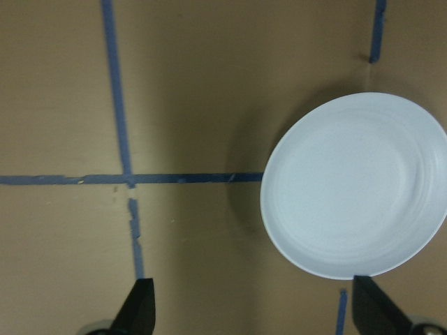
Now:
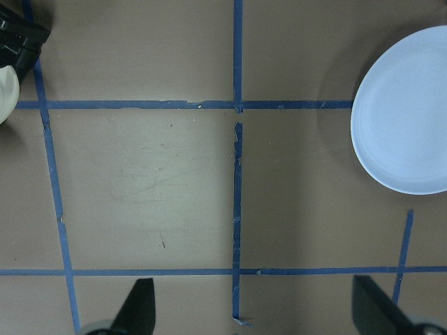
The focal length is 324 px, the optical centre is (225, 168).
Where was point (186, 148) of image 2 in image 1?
[69, 229]
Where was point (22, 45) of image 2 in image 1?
out of view
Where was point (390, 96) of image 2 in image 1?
[310, 167]
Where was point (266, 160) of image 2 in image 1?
[169, 241]
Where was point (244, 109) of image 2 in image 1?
[138, 184]
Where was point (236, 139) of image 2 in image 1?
[131, 218]
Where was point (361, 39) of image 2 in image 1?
[273, 102]
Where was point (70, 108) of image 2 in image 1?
out of view
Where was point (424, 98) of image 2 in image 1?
[351, 169]
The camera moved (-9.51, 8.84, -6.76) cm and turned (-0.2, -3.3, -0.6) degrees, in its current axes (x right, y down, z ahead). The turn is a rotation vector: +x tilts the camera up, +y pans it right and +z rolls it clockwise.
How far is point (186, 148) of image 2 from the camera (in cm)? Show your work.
In image 1: (69, 229)
Lens distortion: small
Corrected for the turn = (69, 229) rotated by (0.2, 3.3, 0.6) degrees = (91, 225)
Parallax in x = 91 - 186 = -95 px
Pixels from centre = 91 - 225 = -134 px
Depth = (focal length * move right - pixels from centre * move ahead) / parallax = (324 * (-9.51) - (-134) * (-6.76)) / (-95) = (-3081.24 - 905.84) / (-95) = -3987.08 / (-95) = 42.0 cm
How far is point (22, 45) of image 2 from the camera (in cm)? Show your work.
In image 1: out of view, so can't triangulate
Depth by eye ≈ 35.6 cm
